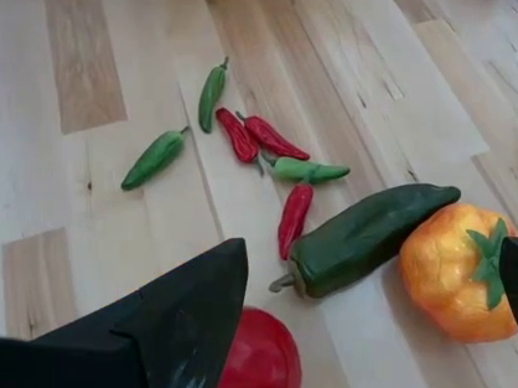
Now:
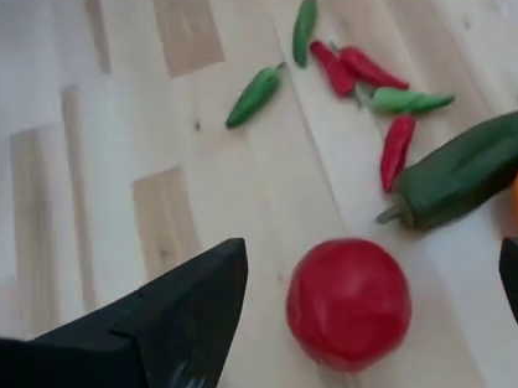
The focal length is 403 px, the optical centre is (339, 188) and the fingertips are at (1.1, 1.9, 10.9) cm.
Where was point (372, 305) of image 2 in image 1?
[259, 376]
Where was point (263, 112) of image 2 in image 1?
[163, 174]
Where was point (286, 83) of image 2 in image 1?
[190, 147]
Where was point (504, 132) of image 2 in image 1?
[392, 204]
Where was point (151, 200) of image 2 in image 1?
[25, 265]
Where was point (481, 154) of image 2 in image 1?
[372, 223]
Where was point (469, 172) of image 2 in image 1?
[361, 241]
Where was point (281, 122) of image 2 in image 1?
[182, 185]
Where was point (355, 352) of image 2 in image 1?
out of view
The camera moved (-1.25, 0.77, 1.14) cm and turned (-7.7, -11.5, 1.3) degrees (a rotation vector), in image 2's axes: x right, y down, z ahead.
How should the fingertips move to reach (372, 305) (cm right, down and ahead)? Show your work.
In image 1: (259, 376)
Lens distortion: small
Without the rotation = (259, 376) rotated by (7.7, 11.5, -1.3) degrees = (346, 312)
Shift in x = 346 - 372 = -26 px
Pixels from centre = 346 - 339 = 7 px
Depth = (focal length × move right - pixels from centre × move ahead) / shift = (403 × (-1.25) - 7 × 1.14) / (-26) = (-503.75 - 7.98) / (-26) = -511.73 / (-26) = 19.7 cm
Right of the camera = (x - centre x) × depth / focal length = (372 - 339) × 19.7 / 403 = 1.6 cm
Down from the camera = (y - centre y) × depth / focal length = (305 - 188) × 19.7 / 403 = 5.7 cm
From the fingertips = (right, down, depth) - fingertips = (1.6, 5.7, 19.7) - (1.1, 1.9, 10.9) = (0.5, 3.8, 8.8) cm
Between the fingers? no
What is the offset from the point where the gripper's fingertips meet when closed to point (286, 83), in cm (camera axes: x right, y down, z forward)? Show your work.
In image 1: (190, 147)
Lens distortion: small
Without the rotation = (190, 147) rotated by (7.7, 11.5, -1.3) degrees = (273, 97)
Shift in y = 97 - 83 = 14 px
Pixels from centre = 97 - 188 = -91 px
Depth = (focal length × move down - pixels from centre × move ahead) / shift = (403 × 0.77 - (-91) × 1.14) / 14 = (310.31 - (-103.74)) / 14 = 414.05 / 14 = 29.6 cm
Right of the camera = (x - centre x) × depth / focal length = (286 - 339) × 29.6 / 403 = -3.9 cm
Down from the camera = (y - centre y) × depth / focal length = (83 - 188) × 29.6 / 403 = -7.7 cm
From the fingertips = (right, down, depth) - fingertips = (-3.9, -7.7, 29.6) - (1.1, 1.9, 10.9) = (-5.0, -9.6, 18.7) cm
Between the fingers? no
